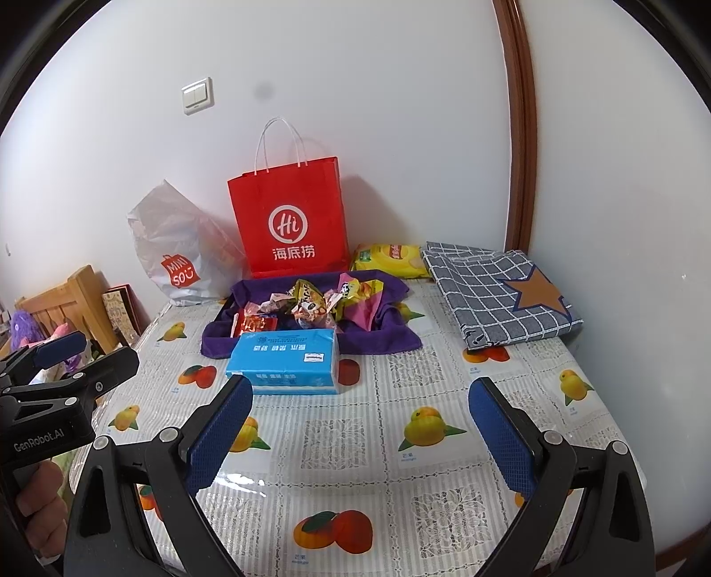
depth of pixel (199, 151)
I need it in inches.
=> 20.9 in
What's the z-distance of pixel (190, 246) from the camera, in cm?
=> 49.9 cm
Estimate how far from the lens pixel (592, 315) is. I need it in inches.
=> 15.7 in
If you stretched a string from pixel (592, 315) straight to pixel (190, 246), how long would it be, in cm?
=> 84.2 cm
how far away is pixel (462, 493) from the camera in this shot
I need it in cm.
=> 23.0 cm
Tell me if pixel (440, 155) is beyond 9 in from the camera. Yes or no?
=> yes
